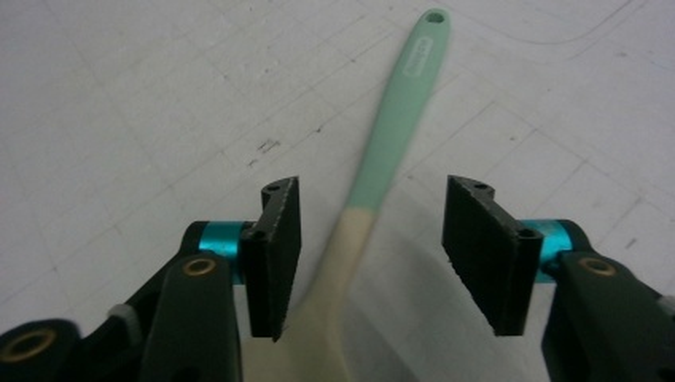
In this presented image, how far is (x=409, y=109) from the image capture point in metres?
0.135

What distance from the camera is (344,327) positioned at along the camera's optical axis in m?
0.100

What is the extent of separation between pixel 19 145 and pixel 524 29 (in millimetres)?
226

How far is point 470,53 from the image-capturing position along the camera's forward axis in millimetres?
147

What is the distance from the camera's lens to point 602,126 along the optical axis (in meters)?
0.123

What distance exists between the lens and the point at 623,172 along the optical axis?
11.4 cm

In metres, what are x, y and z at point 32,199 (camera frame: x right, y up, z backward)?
(-0.120, -0.004, -0.135)

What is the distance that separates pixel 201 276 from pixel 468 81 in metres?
0.125

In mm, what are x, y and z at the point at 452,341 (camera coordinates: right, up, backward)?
(32, -42, -95)

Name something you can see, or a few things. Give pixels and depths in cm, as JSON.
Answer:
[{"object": "spatula", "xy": [374, 191], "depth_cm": 12.0}]

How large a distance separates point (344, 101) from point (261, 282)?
93 millimetres

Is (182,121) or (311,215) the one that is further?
(182,121)

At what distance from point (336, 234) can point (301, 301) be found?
24mm

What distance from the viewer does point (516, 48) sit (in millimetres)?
145

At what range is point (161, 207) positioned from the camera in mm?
127

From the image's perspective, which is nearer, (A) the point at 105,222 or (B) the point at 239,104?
(A) the point at 105,222

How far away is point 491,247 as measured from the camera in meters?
0.072
